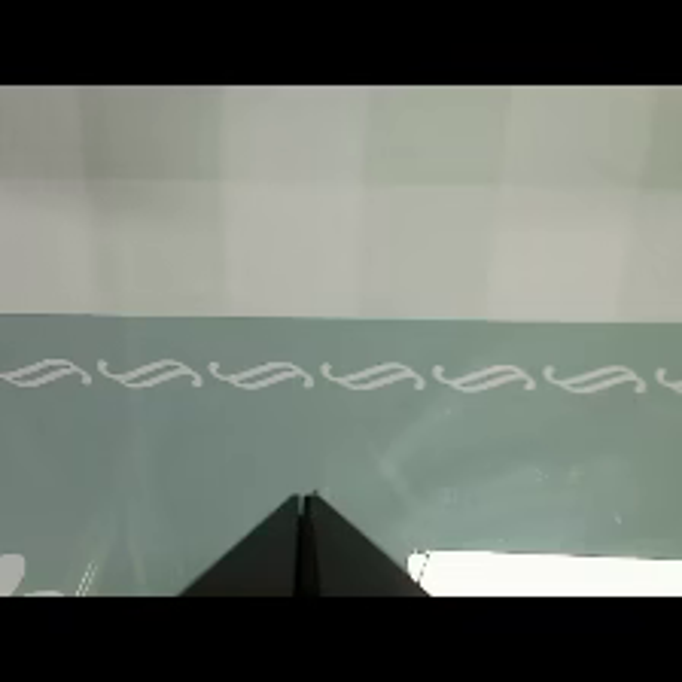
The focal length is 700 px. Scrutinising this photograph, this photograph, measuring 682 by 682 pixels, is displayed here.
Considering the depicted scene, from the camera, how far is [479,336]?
0.243 m

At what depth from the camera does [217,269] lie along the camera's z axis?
229 millimetres

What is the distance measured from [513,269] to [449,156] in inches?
1.70

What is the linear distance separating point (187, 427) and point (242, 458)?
0.023 meters

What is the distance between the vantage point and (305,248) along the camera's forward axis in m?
0.227

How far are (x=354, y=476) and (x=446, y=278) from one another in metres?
0.080

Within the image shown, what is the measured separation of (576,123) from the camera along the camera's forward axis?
0.708ft

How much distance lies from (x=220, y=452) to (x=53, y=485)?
0.211 feet

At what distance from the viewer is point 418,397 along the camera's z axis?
25.0 cm

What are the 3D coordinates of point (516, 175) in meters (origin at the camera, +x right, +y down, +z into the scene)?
(0.069, -0.064, 0.221)

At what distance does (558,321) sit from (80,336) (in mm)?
165

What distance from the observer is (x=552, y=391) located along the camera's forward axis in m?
0.251

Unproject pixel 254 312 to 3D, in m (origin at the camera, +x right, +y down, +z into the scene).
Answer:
(-0.014, -0.023, 0.235)

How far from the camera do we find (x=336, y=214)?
22.3cm

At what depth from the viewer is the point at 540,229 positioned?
0.746 feet

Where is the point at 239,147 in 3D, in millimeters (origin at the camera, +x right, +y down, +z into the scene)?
(-18, -71, 215)

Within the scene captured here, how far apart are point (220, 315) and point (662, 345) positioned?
15.4 centimetres

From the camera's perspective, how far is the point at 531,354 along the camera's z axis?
24.6cm
